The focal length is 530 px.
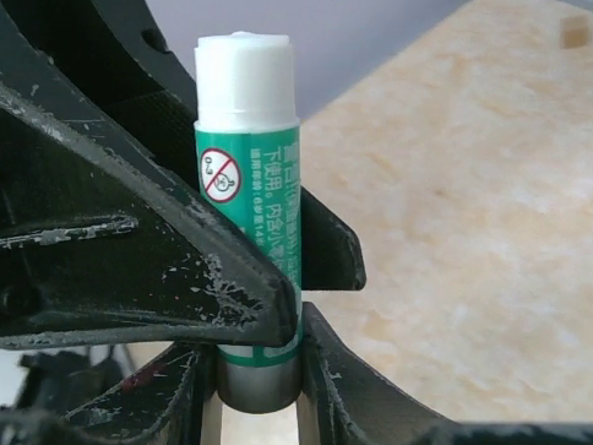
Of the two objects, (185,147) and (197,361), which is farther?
(185,147)

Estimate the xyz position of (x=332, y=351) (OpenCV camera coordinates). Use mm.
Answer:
(7, 26, 106)

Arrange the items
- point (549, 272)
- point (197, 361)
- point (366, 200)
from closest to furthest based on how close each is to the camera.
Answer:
point (197, 361)
point (549, 272)
point (366, 200)

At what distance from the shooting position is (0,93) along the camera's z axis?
98mm

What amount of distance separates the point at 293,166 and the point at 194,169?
36 millimetres

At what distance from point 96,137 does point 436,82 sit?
0.663 m

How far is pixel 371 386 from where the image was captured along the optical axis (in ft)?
0.286

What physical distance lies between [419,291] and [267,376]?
44.0 centimetres

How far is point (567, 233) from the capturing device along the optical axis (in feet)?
1.662

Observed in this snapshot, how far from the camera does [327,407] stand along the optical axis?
0.083 m

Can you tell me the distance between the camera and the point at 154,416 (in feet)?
0.238

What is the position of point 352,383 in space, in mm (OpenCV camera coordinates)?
(9, 27, 89)

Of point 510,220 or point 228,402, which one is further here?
point 510,220

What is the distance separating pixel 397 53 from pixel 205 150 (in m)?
0.725

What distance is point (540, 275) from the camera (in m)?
0.491

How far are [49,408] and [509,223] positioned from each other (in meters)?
0.461

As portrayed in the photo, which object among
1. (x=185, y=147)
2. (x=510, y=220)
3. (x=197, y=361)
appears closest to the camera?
(x=197, y=361)

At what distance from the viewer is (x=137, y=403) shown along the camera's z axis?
3.06 inches

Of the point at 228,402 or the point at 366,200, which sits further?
the point at 366,200

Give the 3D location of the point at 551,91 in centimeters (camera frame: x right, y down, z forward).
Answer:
(29.2, -15.0, 61.9)

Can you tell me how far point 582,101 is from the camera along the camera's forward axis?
1.949 feet

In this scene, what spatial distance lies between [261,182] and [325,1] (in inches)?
27.86

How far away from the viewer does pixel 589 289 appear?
1.532 ft
